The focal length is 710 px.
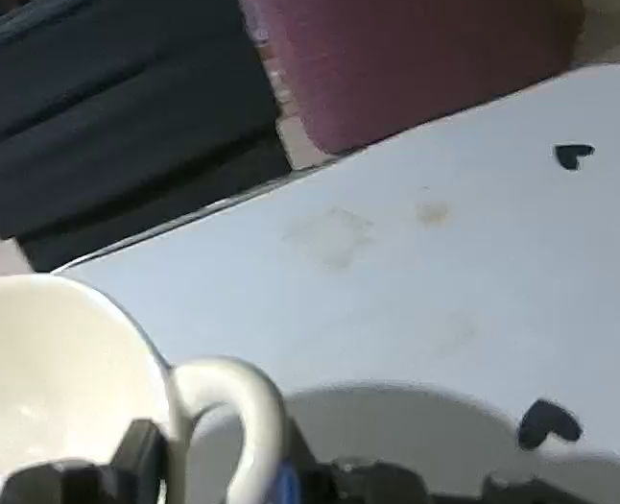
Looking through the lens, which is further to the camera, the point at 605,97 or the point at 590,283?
the point at 605,97

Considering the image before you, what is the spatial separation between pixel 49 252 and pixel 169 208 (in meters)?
0.17

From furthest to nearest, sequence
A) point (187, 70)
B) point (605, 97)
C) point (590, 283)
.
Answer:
1. point (187, 70)
2. point (605, 97)
3. point (590, 283)

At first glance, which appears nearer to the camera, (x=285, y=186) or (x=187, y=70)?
(x=285, y=186)

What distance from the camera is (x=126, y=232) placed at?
2.981ft

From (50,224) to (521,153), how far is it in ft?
2.07

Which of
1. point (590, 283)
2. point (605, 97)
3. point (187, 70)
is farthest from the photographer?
point (187, 70)

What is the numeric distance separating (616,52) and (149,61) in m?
1.68

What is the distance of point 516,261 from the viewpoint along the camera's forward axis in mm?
382

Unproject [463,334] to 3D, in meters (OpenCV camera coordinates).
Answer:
(0.078, 0.041, 0.356)

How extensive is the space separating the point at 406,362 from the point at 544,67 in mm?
1840

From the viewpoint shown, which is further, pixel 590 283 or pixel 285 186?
pixel 285 186

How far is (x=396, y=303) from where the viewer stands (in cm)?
38.5

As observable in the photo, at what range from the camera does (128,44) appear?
30.69 inches

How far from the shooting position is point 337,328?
1.253ft

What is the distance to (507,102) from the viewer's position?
0.49m

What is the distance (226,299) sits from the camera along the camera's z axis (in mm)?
424

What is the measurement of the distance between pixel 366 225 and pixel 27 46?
51.7 centimetres

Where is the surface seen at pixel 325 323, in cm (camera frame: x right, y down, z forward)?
(0.9, 3.9, 38.7)

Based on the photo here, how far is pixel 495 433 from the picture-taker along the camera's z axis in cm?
30.6

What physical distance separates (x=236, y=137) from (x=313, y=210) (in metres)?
0.43

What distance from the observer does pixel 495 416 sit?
1.027ft

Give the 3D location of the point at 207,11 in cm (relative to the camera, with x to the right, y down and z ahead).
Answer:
(-11.2, -27.7, 77.9)
